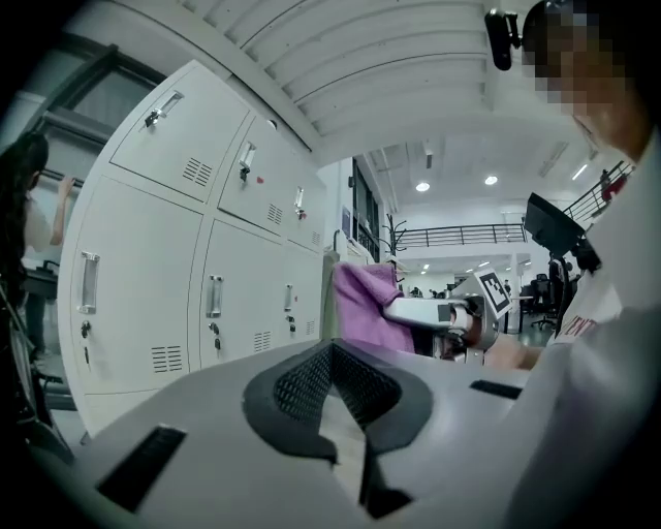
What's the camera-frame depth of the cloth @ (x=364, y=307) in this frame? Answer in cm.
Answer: Roughly 17.2 centimetres from the viewpoint.
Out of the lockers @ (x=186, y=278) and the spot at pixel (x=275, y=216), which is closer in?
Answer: Going with the lockers @ (x=186, y=278).
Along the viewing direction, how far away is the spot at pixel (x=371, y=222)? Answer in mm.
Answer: I'd say 4998 millimetres.
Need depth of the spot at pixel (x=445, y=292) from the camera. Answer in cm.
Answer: The depth is 21.2 centimetres.
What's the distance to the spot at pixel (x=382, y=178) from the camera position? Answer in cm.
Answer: The camera is 472.0 centimetres from the spot at pixel (x=382, y=178).
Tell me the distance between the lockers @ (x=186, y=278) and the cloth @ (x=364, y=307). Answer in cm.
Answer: Straight line: 39.1 centimetres.
